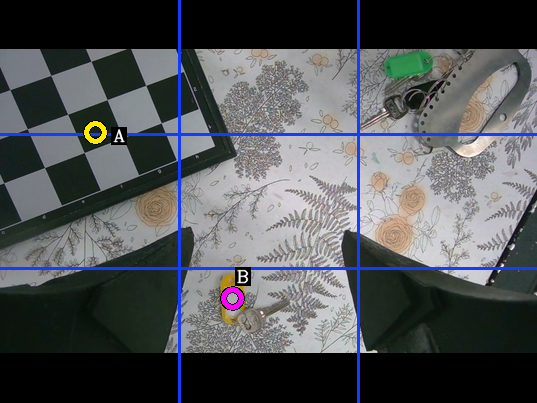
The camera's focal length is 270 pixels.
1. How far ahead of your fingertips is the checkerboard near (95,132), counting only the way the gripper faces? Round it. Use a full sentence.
In the gripper's forward direction, the gap from the tips to the checkerboard near (95,132) measures 0.12 m.
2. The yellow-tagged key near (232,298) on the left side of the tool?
yes
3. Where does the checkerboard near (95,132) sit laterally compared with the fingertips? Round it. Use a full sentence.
The left/right displacement of the checkerboard near (95,132) relative to the tool tip is 0.15 m to the left.
